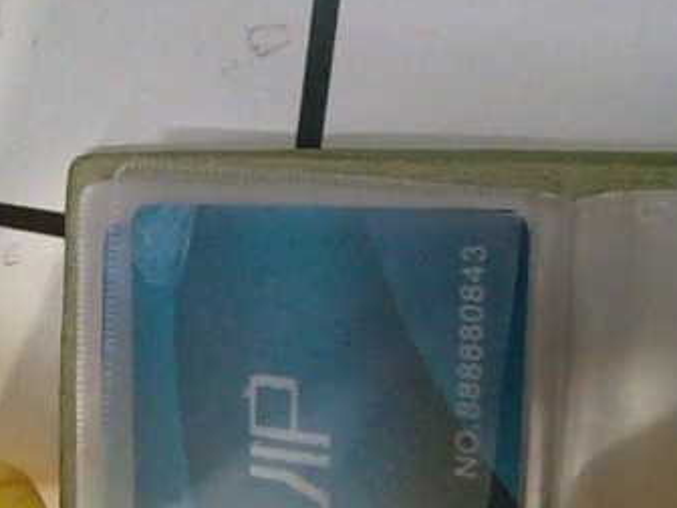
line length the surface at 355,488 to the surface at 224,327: 2.6 cm
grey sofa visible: N
